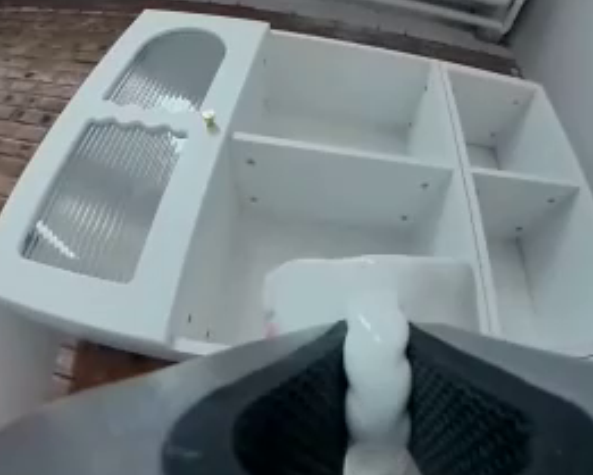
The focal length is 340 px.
When you look at this photo, can you tell me which of the two, the surface at (498, 257) or the surface at (569, 392), is positioned farther away from the camera that took it?
The surface at (498, 257).
Order the surface at (123, 353) and the surface at (280, 5) by distance to the camera: which is closest?
The surface at (123, 353).
Which is further into the scene, the surface at (562, 162) or the surface at (439, 353)?
The surface at (562, 162).
Estimate how far the surface at (498, 257) lies from the surface at (569, 392) in the physical scene.
78.1cm.
Say the depth of the surface at (366, 26).
121.8cm.
Let me check the distance from the surface at (562, 162) to the surface at (123, 353).
100.6cm.
